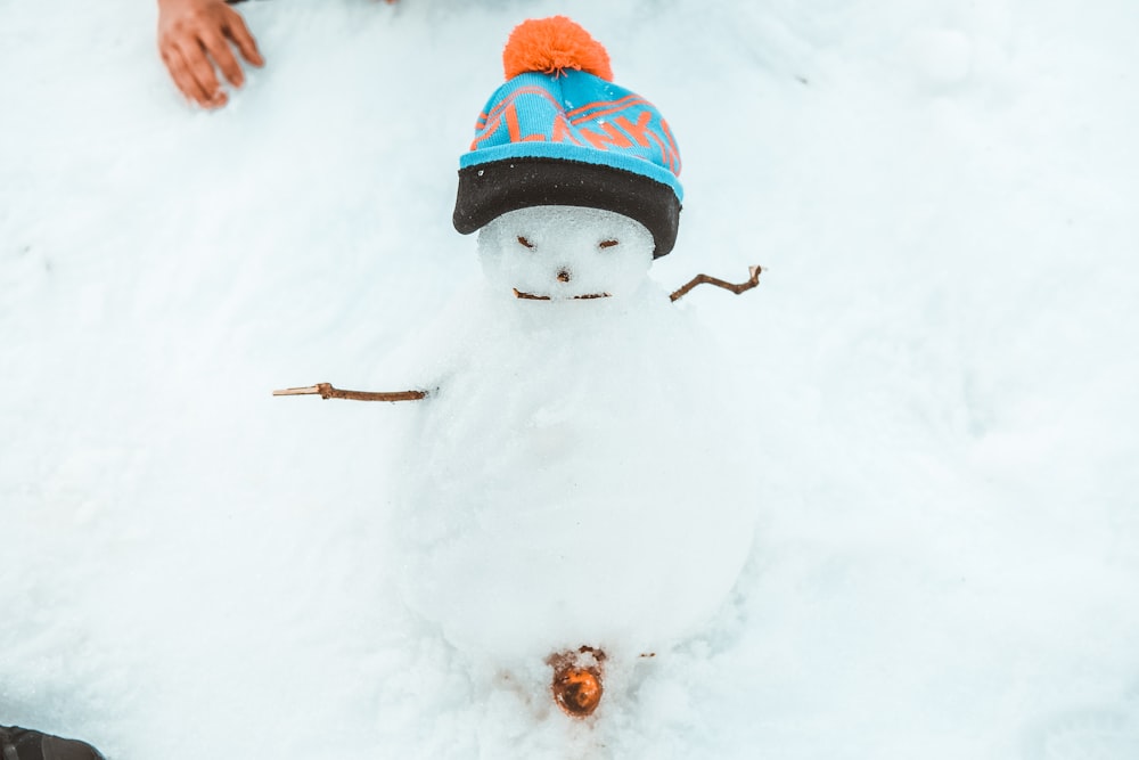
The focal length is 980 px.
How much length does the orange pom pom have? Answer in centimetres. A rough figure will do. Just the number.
11
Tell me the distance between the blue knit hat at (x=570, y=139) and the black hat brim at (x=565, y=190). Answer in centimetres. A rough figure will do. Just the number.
6
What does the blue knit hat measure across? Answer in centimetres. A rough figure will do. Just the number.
22
